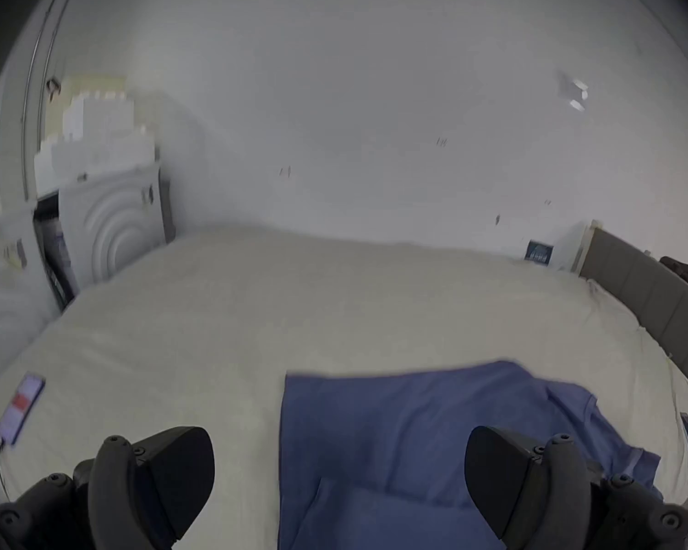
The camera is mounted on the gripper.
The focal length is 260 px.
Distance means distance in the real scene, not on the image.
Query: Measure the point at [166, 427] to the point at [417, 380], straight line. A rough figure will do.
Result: 16 inches.
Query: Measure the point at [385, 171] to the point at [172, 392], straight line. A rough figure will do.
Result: 41 inches.
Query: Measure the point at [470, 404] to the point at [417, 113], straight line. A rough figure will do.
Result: 41 inches.
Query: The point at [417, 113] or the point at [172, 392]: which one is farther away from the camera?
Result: The point at [417, 113].
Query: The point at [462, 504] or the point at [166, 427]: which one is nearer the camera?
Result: The point at [462, 504].
